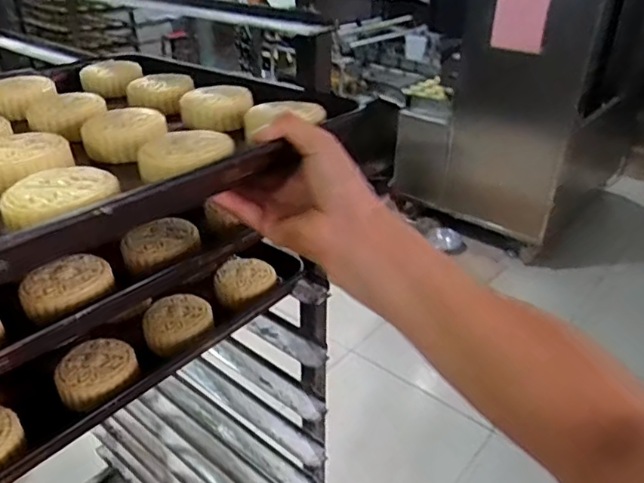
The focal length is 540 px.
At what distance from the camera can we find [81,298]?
406 mm

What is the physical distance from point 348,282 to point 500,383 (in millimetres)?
117

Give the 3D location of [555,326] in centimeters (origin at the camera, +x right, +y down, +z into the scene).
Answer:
(15.3, 5.6, 35.4)

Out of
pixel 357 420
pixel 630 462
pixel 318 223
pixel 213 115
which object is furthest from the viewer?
pixel 357 420

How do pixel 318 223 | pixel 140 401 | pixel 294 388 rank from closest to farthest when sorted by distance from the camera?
1. pixel 318 223
2. pixel 294 388
3. pixel 140 401

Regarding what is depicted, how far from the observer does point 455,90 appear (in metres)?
2.60

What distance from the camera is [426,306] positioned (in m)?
0.35

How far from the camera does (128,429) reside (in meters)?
1.24

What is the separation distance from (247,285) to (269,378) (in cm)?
22.6

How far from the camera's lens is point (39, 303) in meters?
0.40

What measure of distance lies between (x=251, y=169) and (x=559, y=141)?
2341 millimetres

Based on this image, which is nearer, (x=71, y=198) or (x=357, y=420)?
(x=71, y=198)

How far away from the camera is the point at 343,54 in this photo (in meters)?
2.57

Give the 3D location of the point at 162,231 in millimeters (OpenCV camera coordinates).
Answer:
(-141, -9, 477)

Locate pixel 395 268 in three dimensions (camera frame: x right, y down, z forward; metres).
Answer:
(0.049, 0.018, 0.358)

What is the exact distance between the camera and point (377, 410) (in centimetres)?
163.3

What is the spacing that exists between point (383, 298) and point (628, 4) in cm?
246.1

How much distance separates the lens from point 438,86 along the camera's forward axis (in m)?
2.72

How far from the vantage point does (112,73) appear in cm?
60.6

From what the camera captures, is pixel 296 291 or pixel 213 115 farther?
pixel 296 291

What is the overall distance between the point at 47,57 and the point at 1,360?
60.5cm

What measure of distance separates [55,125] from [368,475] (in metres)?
1.42
